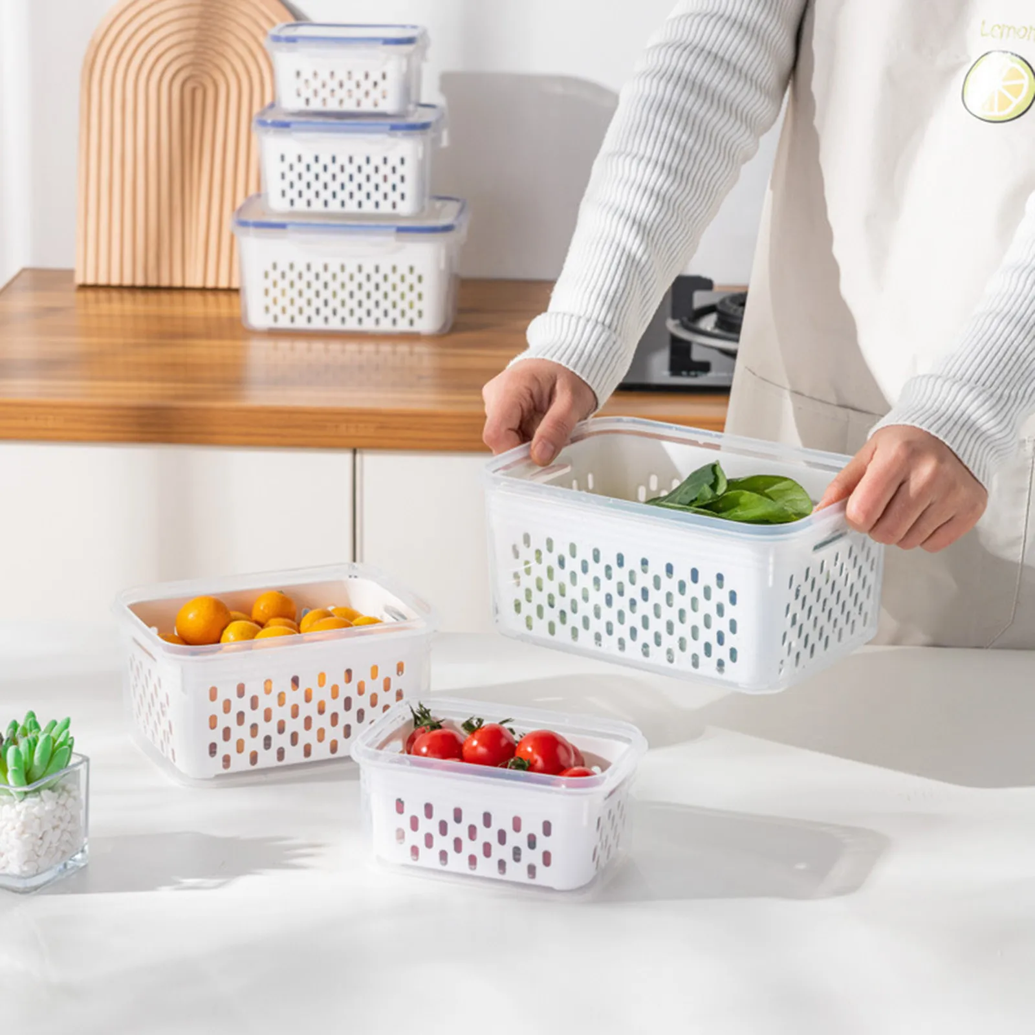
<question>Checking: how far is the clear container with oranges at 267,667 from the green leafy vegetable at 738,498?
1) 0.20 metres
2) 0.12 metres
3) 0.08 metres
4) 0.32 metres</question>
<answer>4) 0.32 metres</answer>
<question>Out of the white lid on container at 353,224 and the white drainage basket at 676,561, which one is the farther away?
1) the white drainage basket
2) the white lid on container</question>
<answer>2) the white lid on container</answer>
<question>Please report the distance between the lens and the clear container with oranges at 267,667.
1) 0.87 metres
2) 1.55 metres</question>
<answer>2) 1.55 metres</answer>
